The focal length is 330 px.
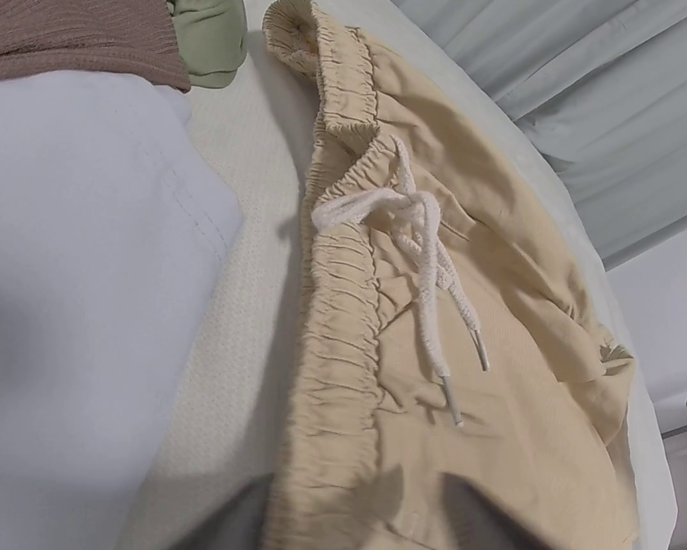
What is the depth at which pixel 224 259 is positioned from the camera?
0.356 ft

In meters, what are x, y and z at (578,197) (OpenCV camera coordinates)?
(1.173, -0.416, 1.441)

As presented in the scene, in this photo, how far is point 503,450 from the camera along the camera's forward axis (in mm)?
137

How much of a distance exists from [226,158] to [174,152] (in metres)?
0.04

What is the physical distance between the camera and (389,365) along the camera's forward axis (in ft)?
0.38

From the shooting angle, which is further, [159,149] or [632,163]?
[632,163]

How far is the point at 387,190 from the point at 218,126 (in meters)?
0.09

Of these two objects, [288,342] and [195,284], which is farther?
[288,342]

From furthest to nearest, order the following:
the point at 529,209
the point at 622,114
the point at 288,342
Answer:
1. the point at 622,114
2. the point at 529,209
3. the point at 288,342

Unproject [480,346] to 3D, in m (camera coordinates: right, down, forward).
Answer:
(0.067, 0.034, 0.152)

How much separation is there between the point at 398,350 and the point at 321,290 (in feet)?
0.12

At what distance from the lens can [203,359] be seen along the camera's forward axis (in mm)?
95

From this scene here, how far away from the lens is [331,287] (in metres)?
0.12

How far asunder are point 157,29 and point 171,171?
0.253 feet

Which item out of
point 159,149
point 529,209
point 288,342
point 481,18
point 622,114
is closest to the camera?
point 159,149

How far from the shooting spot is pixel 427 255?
0.14m

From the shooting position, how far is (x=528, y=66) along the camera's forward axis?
3.321ft

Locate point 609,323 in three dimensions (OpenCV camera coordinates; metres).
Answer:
(0.553, 0.088, 0.565)

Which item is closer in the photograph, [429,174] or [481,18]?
[429,174]

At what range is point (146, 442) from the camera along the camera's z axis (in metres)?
0.07

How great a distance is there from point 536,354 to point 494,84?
1249 millimetres

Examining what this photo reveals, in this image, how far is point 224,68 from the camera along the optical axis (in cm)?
15.8

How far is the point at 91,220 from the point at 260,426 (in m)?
0.07
